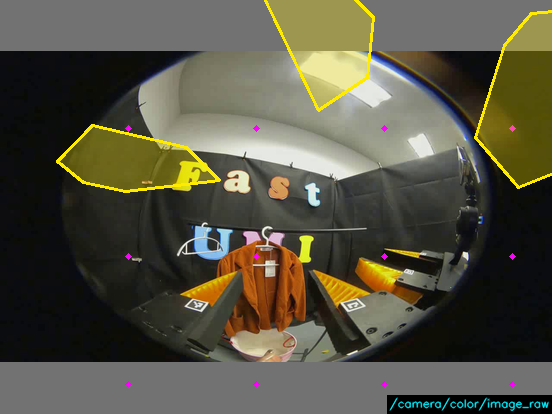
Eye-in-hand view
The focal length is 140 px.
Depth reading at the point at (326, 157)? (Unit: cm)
212.1 cm

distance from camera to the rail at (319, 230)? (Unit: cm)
52.3 cm

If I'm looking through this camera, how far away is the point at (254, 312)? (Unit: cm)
45.8 cm

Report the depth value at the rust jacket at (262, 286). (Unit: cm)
53.4 cm

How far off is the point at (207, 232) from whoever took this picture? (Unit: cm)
98.4 cm

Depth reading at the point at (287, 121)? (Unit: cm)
213.9 cm

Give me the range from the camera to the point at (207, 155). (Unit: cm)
116.9 cm

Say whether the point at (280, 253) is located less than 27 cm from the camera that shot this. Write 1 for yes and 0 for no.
0

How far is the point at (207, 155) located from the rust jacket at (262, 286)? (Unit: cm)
133.8 cm

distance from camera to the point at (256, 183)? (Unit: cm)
124.4 cm

